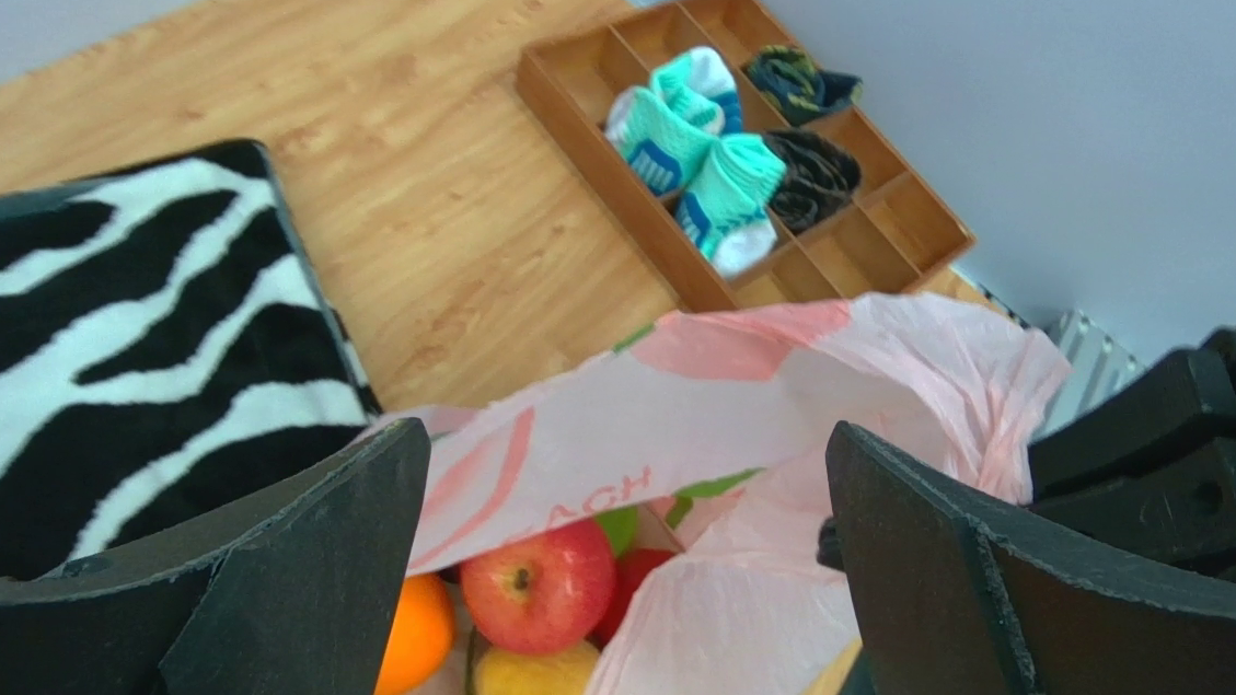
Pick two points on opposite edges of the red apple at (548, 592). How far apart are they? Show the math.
Physical size ≈ 7.2 cm
Edges: (473, 618), (615, 571)
Apparent size = √((615 - 473)² + (618 - 571)²) = 150 px
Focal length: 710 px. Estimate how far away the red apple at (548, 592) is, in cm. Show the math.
Distance = focal length × physical size / apparent size = 710 × 7.2 / 150 = 34.1 cm
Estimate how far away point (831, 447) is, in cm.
15.4
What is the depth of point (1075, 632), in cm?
6.8
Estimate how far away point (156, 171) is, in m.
0.449
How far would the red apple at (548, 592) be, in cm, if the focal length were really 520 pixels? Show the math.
Distance = focal length × physical size / apparent size = 520 × 7.2 / 150 = 25.0 cm
